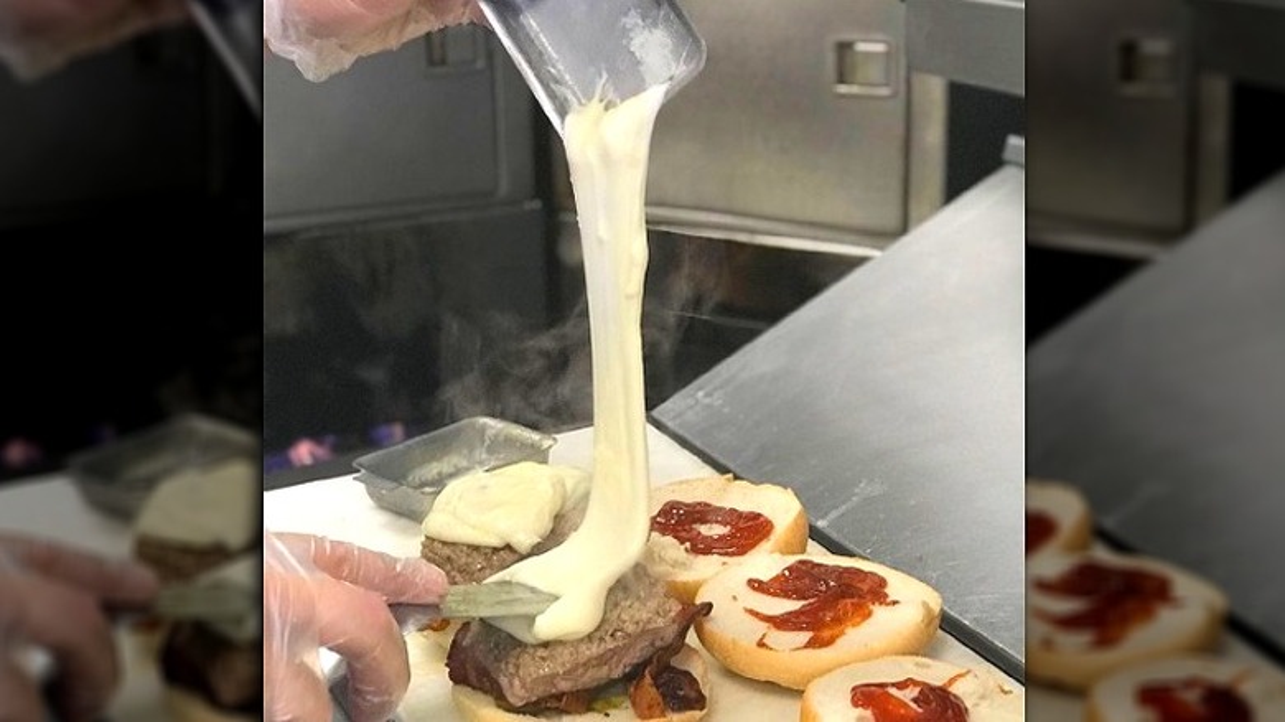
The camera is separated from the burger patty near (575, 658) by 109 centimeters.
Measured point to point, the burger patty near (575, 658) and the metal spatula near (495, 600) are 5 centimeters apart.
